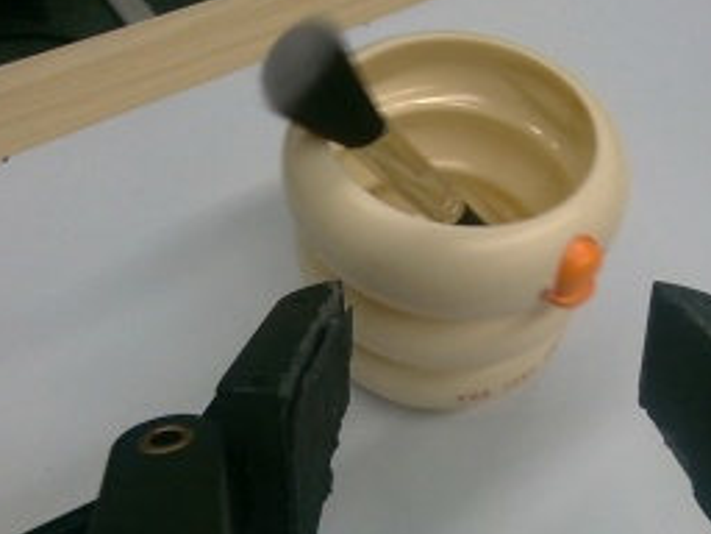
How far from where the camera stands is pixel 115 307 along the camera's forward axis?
0.844 feet

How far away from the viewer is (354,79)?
0.14m

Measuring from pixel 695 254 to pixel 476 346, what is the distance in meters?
0.15

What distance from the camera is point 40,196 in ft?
0.96

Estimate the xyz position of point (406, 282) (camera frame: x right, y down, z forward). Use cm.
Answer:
(1.4, 0.4, 15.6)

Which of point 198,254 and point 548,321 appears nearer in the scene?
point 548,321

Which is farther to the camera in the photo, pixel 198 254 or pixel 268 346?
pixel 198 254

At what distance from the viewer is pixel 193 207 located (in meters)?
0.29

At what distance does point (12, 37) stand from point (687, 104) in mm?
1479

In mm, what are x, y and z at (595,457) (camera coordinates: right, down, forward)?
(90, 71, 212)

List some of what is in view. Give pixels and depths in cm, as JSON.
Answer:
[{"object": "cup", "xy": [448, 268], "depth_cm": 15.0}]

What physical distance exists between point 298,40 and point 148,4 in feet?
4.89

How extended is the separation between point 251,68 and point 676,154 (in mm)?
231

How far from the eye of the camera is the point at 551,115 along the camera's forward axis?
193mm

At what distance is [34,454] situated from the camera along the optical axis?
225 millimetres

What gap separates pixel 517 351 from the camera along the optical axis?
188 mm

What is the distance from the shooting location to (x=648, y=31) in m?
0.35

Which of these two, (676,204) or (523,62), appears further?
(676,204)
